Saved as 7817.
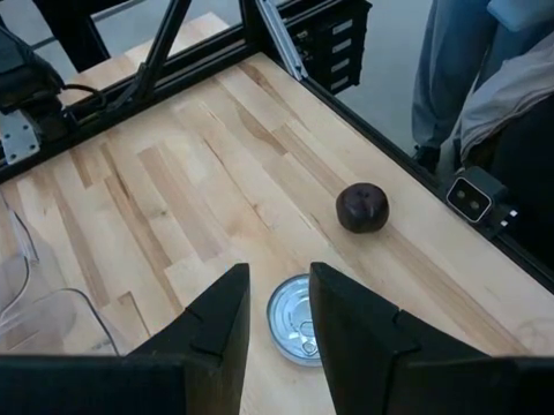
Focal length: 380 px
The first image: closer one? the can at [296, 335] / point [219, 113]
the can at [296, 335]

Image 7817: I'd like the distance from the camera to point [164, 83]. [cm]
60.1 cm

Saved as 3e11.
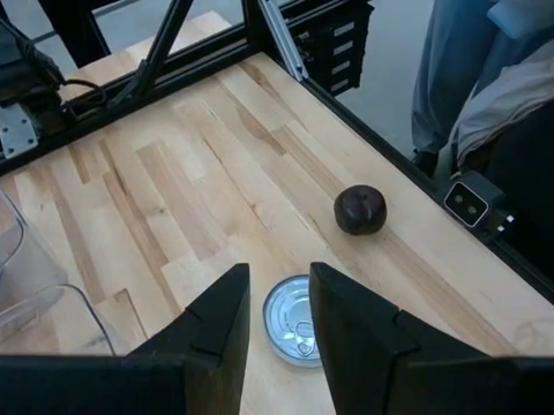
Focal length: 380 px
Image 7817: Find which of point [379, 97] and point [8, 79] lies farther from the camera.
point [379, 97]

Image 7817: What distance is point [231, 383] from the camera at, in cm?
6.8 cm

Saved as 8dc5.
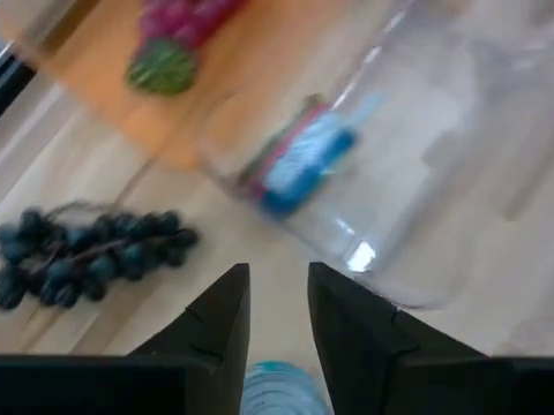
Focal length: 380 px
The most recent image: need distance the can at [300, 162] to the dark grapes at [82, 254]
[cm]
17.6 cm

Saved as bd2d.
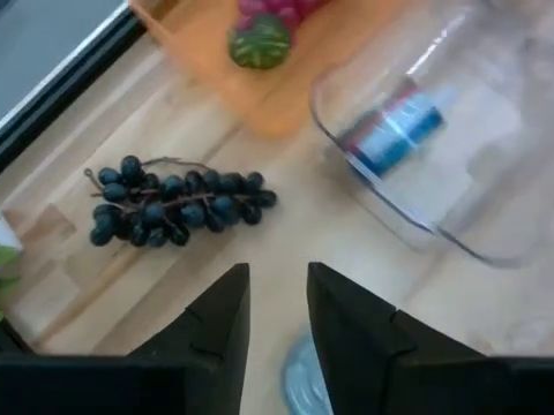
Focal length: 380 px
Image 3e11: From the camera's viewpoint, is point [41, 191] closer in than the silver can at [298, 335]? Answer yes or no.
no

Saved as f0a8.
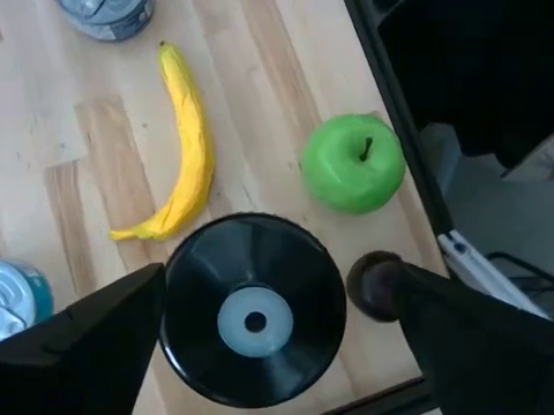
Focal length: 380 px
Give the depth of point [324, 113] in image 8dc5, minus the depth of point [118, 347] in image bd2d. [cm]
-8.3 cm

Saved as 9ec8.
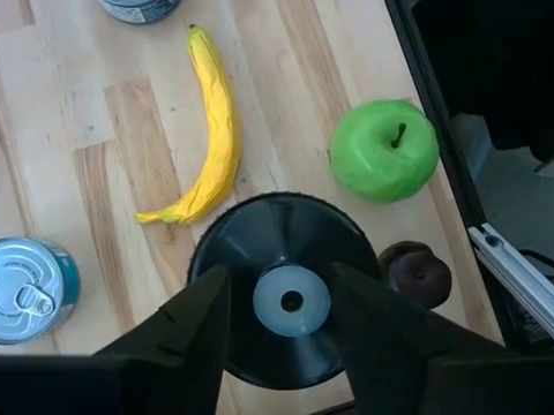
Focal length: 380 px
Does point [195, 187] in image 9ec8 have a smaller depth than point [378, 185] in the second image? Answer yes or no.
yes

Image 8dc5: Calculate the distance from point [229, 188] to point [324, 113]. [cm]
11.1 cm

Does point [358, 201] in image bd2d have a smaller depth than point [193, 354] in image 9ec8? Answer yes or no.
no

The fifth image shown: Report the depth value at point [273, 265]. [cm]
11.7 cm

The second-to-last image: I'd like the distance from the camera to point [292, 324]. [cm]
11.5 cm

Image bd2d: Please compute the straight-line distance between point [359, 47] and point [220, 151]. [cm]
16.2 cm

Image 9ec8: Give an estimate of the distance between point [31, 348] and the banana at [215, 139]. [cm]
24.1 cm

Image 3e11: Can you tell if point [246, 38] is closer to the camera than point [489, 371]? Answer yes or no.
no

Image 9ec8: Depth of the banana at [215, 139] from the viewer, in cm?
29.9 cm

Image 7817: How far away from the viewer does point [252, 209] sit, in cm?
46.9 cm

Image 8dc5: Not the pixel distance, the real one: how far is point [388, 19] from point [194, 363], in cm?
35.8 cm

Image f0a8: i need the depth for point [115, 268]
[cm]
31.3 cm

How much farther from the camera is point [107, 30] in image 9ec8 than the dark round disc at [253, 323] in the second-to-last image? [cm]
22.1 cm

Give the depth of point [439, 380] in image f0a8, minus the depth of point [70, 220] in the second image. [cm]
-38.3 cm

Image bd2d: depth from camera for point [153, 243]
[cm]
29.2 cm

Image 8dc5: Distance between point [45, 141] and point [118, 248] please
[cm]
12.7 cm

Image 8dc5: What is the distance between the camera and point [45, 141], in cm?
31.0 cm

